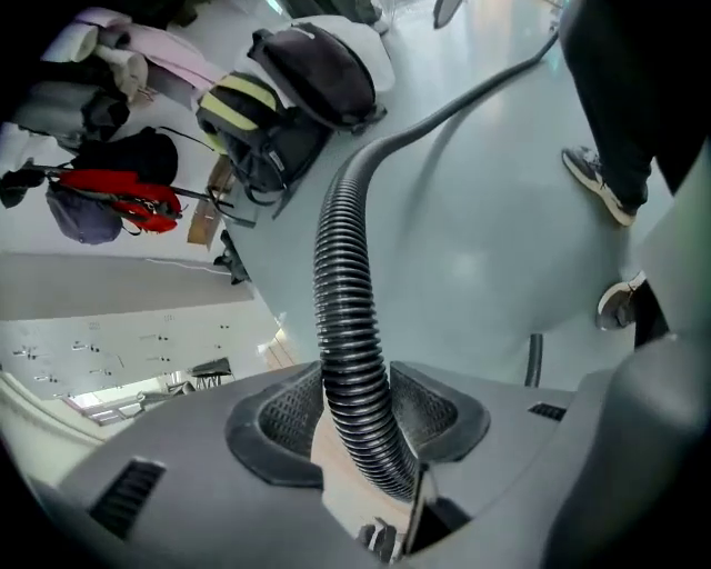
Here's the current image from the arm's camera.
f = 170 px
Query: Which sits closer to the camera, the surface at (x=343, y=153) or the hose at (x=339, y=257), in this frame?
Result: the hose at (x=339, y=257)
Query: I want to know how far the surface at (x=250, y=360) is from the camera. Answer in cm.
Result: 124 cm
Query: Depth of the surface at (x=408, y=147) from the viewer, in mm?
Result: 403 mm
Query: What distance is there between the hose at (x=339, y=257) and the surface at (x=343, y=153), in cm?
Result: 57 cm
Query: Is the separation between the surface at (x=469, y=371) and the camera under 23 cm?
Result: nope
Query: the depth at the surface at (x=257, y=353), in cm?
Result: 119 cm
